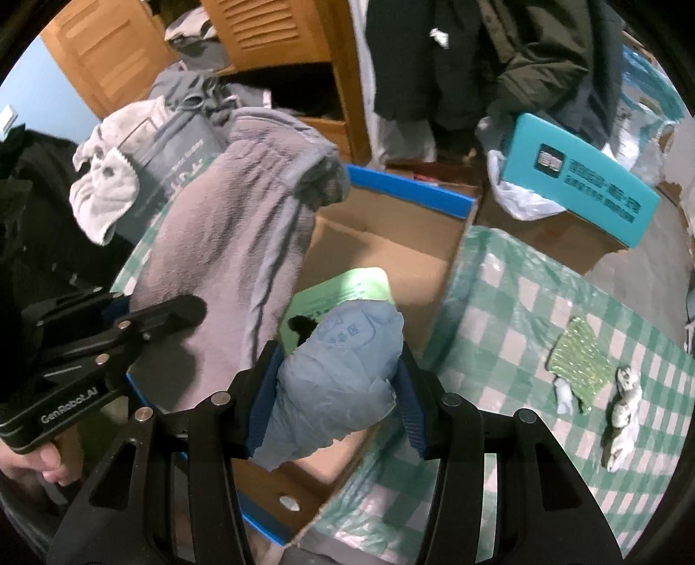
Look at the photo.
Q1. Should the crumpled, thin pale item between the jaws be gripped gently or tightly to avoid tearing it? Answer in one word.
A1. Gently

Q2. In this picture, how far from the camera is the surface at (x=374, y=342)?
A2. Close to 9.8 cm.

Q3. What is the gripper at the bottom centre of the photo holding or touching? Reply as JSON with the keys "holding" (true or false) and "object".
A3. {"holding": true, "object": "crumpled pale blue-grey plastic-like bundle"}

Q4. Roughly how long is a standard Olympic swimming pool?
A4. About 50 metres

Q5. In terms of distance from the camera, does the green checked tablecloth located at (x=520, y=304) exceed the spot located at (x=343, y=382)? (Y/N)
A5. Y

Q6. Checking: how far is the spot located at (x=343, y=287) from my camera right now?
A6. That's 31.0 cm.

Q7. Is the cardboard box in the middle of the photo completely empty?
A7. No, there are things in it.

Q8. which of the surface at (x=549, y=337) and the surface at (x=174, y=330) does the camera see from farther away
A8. The more distant is the surface at (x=549, y=337).

